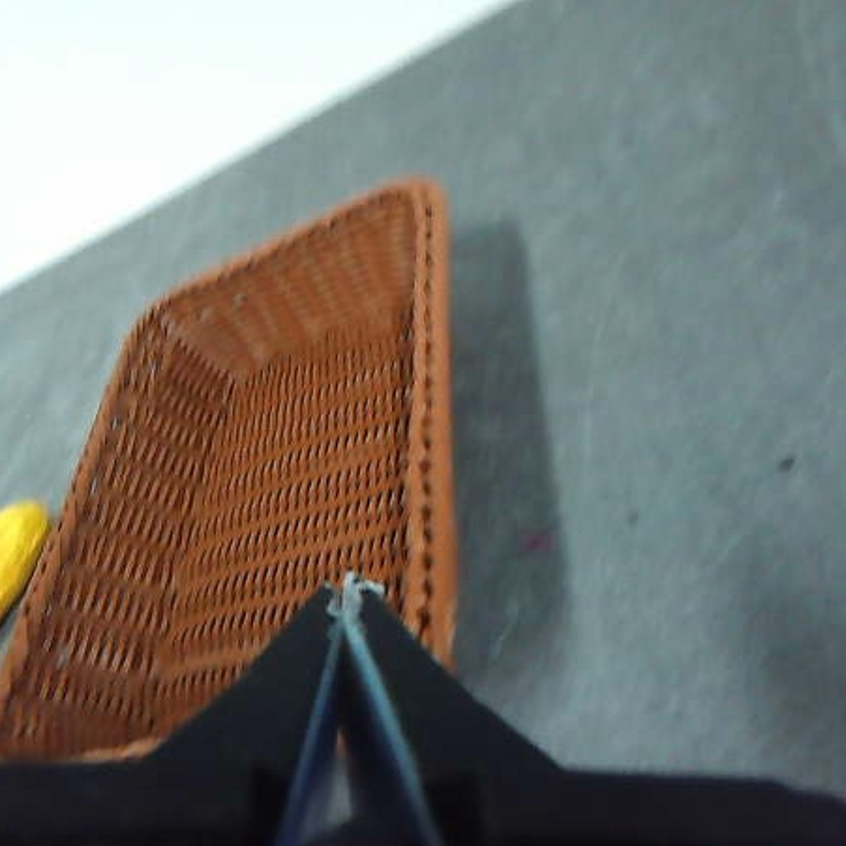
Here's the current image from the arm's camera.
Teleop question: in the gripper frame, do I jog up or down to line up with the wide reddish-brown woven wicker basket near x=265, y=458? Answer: down
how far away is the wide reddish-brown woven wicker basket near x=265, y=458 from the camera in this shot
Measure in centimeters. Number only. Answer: 42.3
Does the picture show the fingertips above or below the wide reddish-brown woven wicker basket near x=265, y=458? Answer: below
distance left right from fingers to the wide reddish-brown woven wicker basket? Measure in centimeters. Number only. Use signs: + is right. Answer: -4.3
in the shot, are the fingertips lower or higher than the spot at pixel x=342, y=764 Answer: higher
